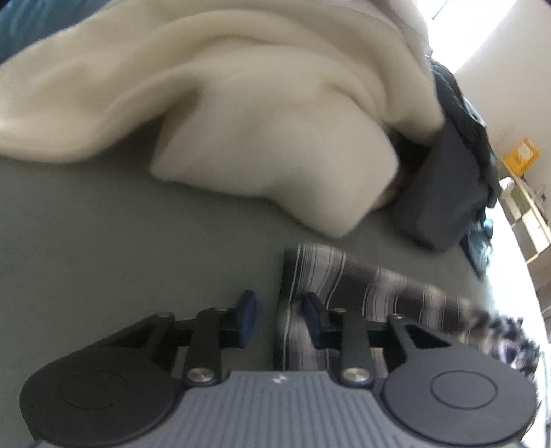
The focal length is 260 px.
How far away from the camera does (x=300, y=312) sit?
0.441 ft

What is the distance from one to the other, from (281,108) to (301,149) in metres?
0.027

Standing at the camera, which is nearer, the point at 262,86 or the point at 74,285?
the point at 74,285

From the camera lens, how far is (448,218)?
24.0 cm

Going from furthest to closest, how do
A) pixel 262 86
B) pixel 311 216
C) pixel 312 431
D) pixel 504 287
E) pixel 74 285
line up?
1. pixel 504 287
2. pixel 311 216
3. pixel 262 86
4. pixel 74 285
5. pixel 312 431

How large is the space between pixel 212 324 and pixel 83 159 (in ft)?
0.441

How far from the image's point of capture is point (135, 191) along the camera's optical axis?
0.138 m

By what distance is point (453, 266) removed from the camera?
0.850 feet

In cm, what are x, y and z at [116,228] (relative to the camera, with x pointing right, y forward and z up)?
(-8.3, 12.1, -0.1)

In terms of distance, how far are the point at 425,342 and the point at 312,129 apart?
125 mm

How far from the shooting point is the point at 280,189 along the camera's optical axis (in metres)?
0.164

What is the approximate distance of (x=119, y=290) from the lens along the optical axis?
105 millimetres

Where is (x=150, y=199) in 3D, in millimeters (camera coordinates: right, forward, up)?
(-72, 140, 15)

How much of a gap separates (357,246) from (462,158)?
164 millimetres

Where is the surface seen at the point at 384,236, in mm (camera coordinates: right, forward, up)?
(98, 223, -11)

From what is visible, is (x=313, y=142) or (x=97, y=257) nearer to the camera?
(x=97, y=257)

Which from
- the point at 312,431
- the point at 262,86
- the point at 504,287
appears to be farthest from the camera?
the point at 504,287

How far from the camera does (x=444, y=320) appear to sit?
17.0 cm

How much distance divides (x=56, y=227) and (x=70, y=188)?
1.06 inches

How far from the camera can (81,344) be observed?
82 millimetres

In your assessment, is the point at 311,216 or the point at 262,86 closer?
the point at 262,86

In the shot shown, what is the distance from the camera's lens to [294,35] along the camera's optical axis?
14.8cm

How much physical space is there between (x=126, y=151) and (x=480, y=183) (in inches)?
13.16
